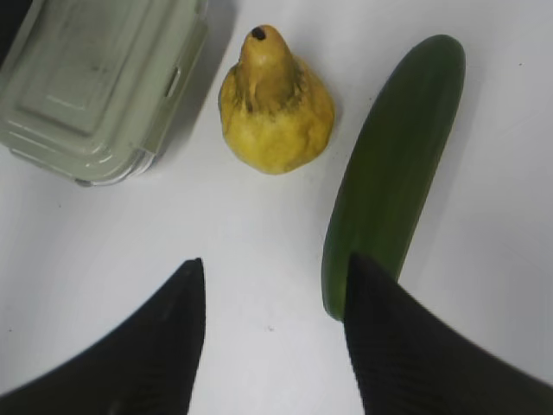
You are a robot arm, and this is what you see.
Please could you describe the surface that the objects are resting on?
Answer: They are resting on a plain, pale surface that looks white or light grey.
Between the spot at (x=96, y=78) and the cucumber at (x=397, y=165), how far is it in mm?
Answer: 182 mm
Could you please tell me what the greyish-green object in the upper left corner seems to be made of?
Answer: It seems to be made of hard plastic.
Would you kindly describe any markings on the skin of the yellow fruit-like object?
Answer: Its yellow skin has darker brownish patches and a dark tip at the top.
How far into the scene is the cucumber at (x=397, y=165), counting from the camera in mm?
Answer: 236 mm
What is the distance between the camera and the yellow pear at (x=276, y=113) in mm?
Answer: 227 mm
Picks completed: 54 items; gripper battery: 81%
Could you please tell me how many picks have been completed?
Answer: 54 items have been picked so far.
